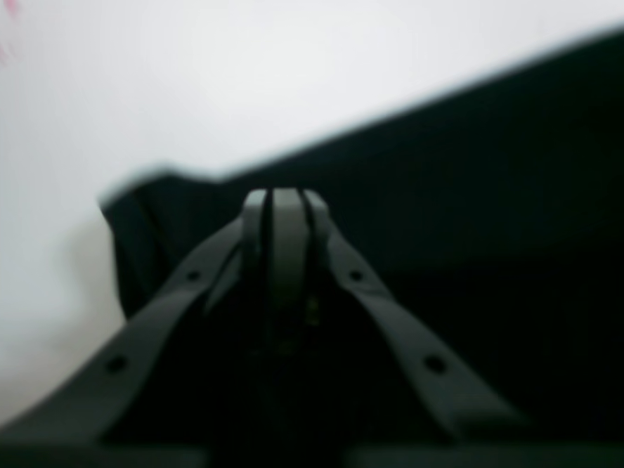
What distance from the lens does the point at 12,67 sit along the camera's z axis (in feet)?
0.772

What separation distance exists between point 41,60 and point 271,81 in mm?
159

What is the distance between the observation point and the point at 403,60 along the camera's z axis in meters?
0.188

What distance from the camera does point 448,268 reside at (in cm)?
16.2

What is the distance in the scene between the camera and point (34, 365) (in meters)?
0.205

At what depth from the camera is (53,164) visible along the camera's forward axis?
0.719ft

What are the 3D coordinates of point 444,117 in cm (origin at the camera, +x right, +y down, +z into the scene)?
(6.0, -5.4, 18.2)

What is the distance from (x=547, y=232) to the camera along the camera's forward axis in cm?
17.2

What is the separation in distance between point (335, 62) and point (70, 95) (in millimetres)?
162

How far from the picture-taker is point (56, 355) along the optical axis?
0.667ft

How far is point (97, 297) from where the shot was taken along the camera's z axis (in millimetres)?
203

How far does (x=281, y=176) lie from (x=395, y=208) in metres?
0.058

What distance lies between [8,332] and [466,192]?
26.4 cm

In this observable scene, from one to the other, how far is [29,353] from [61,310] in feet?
0.107

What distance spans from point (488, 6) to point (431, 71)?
39 mm

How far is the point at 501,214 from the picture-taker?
0.175m

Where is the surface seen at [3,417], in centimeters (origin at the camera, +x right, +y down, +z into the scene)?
(-18.0, 10.8, 20.6)

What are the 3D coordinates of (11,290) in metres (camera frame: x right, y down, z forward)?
(-0.181, 0.034, 0.214)
